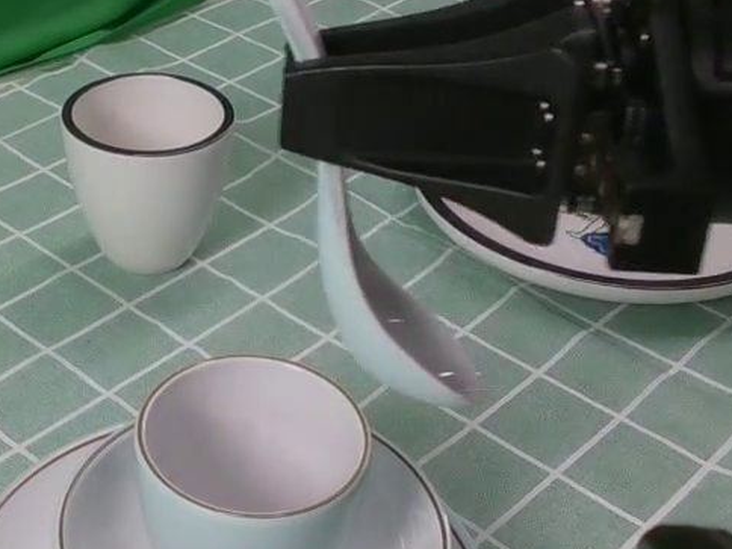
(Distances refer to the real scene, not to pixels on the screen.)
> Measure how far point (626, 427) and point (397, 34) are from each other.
281 mm
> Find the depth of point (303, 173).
716 mm
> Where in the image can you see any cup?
(250, 452)
